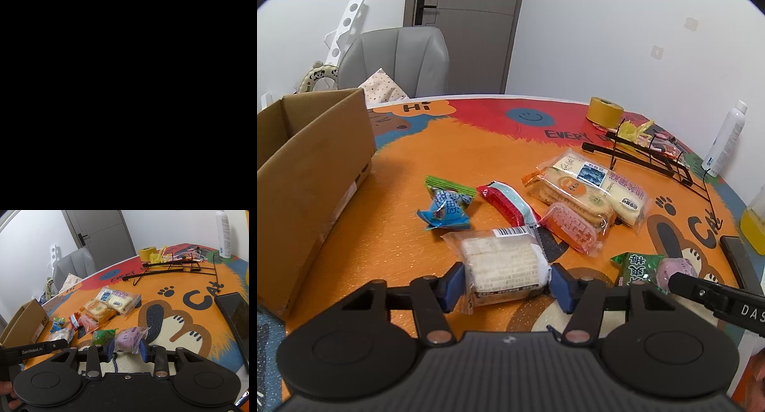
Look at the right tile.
Is the tabletop seen at (479, 152) nearer the camera than the box seen at (311, 177) is?
Options: Yes | No
Answer:
No
Which is farther away in this picture, the surface at (430, 39) or the white cake seen at (501, 263)?
Options: the surface at (430, 39) | the white cake seen at (501, 263)
Answer:
the surface at (430, 39)
depth from camera for the surface at (658, 160)
Options: 16.2 inches | 30.2 inches
Answer:
16.2 inches
What distance is the surface at (327, 133) from the camera at?
Options: 3.1 inches | 9.9 inches | 5.6 inches | 17.7 inches
Answer:
5.6 inches
how far is it the box seen at (311, 177) to the surface at (515, 135)
Options: 7.2 inches | 4.4 inches | 11.7 inches
Answer:
11.7 inches
Based on this photo, what's the distance between the tabletop seen at (479, 152) and the white cake seen at (501, 263)?
Options: 8.0 inches | 17.4 inches | 38.0 inches
Answer:
8.0 inches
